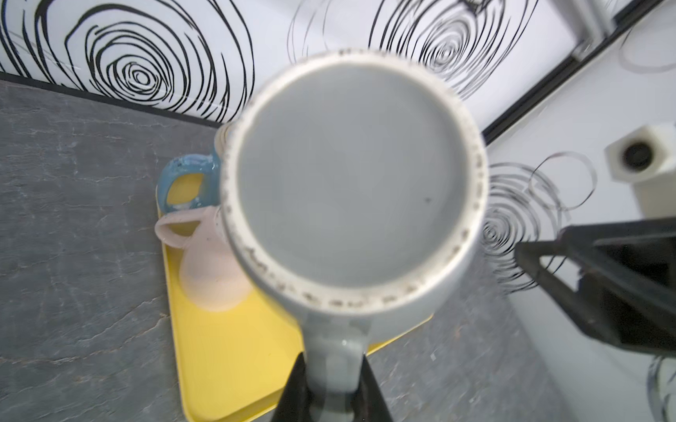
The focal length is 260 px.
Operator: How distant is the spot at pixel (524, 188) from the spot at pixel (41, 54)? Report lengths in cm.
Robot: 90.9
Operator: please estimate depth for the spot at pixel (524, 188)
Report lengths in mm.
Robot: 671
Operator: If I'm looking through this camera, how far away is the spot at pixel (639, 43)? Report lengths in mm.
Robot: 532
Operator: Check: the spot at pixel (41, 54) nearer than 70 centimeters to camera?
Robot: Yep
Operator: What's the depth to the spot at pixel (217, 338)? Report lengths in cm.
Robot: 26.2
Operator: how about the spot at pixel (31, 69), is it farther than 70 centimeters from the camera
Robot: Nope
